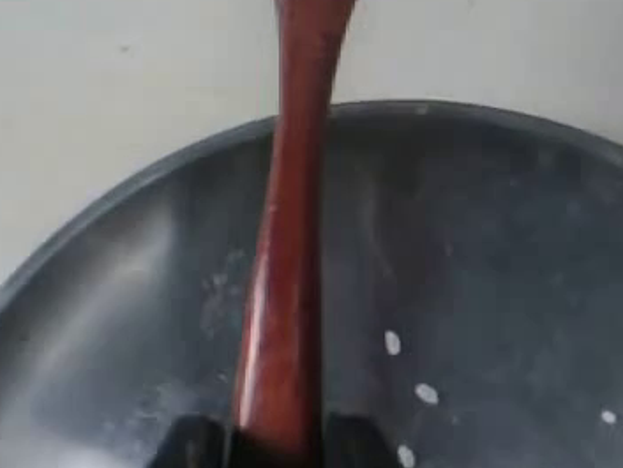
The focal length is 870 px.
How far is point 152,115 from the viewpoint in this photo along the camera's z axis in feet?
0.766

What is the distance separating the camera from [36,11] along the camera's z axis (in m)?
0.261

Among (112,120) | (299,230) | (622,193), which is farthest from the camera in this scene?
(112,120)

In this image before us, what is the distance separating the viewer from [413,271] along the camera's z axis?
0.189 metres

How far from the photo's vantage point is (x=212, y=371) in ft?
0.621

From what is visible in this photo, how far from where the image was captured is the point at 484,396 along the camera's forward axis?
0.178 m

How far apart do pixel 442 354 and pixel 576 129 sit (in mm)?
56

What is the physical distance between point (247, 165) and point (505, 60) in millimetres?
71

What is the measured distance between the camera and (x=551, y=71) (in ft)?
0.707

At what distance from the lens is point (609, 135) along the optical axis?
204mm

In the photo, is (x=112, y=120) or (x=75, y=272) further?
(x=112, y=120)

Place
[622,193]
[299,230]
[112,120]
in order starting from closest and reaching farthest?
[299,230]
[622,193]
[112,120]

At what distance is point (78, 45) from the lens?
251 mm

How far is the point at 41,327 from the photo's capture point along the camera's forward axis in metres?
0.192

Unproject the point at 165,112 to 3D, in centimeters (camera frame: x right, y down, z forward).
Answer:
(-3.9, -3.3, 23.3)

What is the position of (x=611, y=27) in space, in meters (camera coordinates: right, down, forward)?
(0.073, -0.051, 0.218)

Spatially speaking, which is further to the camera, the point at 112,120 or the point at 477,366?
the point at 112,120

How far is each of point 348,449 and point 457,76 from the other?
0.136m

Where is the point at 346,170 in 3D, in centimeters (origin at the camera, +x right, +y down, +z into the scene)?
(0.8, -1.4, 19.6)

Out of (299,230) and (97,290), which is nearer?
(299,230)

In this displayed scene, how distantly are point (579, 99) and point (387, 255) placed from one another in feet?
0.205

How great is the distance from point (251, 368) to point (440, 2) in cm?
15.3

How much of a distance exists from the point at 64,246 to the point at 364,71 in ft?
0.289
